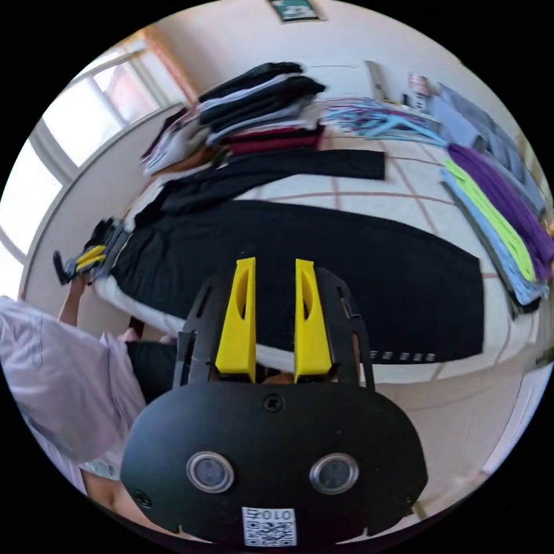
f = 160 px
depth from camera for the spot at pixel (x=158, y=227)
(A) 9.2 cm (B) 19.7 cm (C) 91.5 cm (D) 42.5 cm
D

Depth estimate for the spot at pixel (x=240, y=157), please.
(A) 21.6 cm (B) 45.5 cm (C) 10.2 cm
B

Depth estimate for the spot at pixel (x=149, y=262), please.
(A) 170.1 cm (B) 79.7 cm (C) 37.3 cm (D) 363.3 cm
C

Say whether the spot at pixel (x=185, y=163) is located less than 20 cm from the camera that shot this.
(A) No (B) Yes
A

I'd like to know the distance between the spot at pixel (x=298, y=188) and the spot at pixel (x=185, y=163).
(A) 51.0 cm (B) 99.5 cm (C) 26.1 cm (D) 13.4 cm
A

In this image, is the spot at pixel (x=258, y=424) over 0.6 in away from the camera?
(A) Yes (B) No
A

